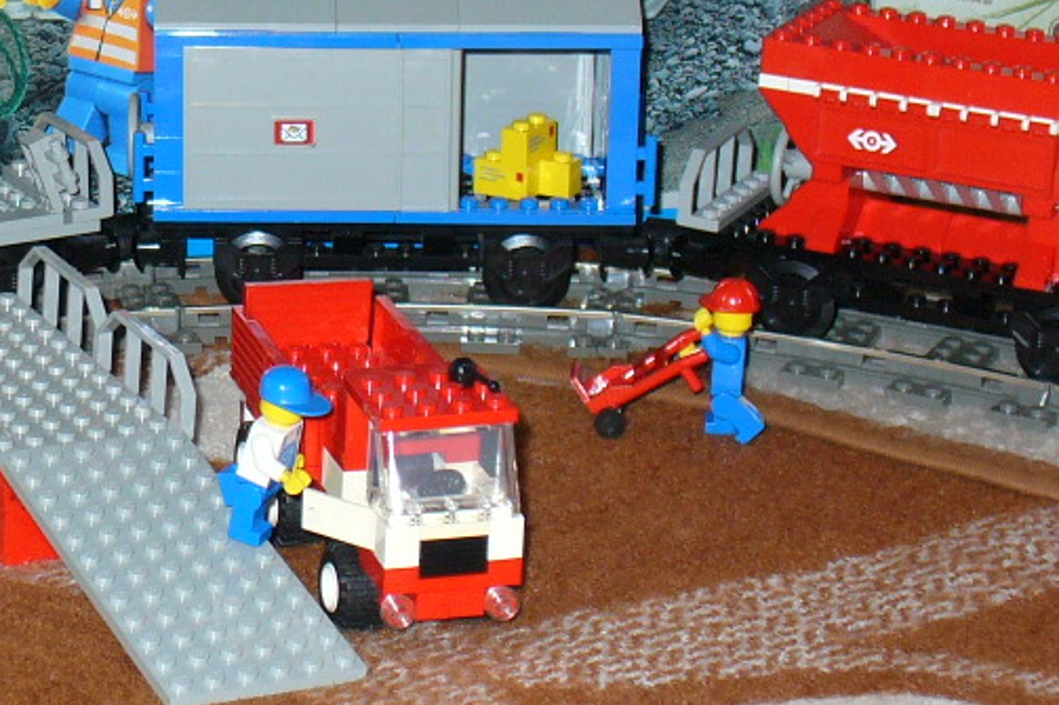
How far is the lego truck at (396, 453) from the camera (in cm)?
87.3
